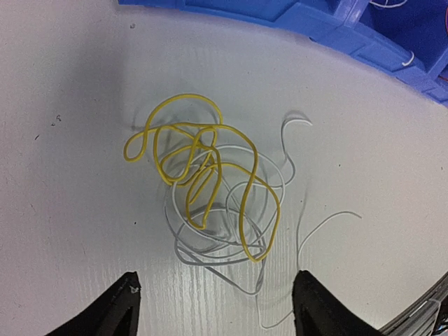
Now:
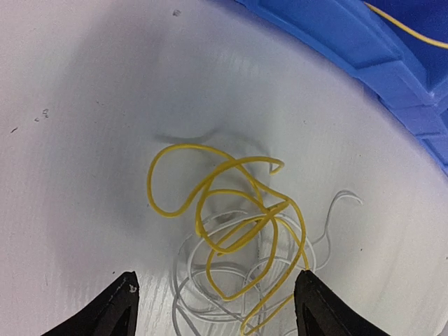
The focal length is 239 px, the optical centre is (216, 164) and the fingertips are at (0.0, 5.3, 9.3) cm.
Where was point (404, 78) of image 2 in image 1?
[309, 13]
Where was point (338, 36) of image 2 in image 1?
[246, 3]
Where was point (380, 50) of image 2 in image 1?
[282, 1]
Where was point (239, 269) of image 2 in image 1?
[220, 206]
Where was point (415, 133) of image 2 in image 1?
[349, 53]
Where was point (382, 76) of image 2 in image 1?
[294, 19]
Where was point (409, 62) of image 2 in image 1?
[307, 0]
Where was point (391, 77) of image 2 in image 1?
[300, 17]
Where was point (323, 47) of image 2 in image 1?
[242, 16]
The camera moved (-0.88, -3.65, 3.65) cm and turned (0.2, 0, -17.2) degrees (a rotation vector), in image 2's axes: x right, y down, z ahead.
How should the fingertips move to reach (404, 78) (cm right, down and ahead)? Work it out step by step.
In image 1: (309, 13)
Lens distortion: too large to triangulate
Estimated depth ≈ 9.2 cm
Right of the camera ≈ 9.8 cm
Down from the camera ≈ -4.5 cm
Offset = (right, down, depth) − fingertips = (9.8, -4.5, 9.2) − (0.0, 5.3, 9.3) = (9.8, -9.8, -0.1) cm
Is that point where the fingertips would close? no
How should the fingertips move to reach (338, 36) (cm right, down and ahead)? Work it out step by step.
In image 1: (246, 3)
Lens distortion: too large to triangulate
Estimated depth ≈ 9.1 cm
Right of the camera ≈ 5.7 cm
Down from the camera ≈ -6.0 cm
Offset = (right, down, depth) − fingertips = (5.7, -6.0, 9.1) − (0.0, 5.3, 9.3) = (5.7, -11.3, -0.2) cm
Is that point where the fingertips would close? no
